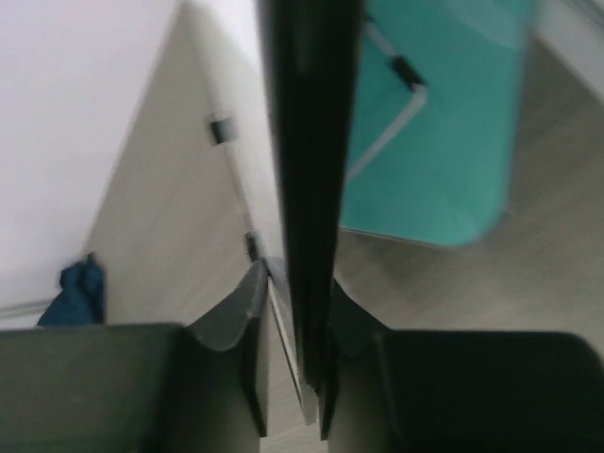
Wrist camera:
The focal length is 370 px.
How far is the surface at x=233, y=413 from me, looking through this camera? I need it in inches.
Around 2.4in.
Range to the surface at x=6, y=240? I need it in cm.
71.1cm.
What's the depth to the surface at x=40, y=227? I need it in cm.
72.1cm, roughly.
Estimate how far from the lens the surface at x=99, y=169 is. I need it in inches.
Maybe 25.7in.
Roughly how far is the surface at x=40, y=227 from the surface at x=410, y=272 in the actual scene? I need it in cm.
Straight line: 75.5cm.
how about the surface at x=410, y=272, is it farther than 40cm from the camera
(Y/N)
N.
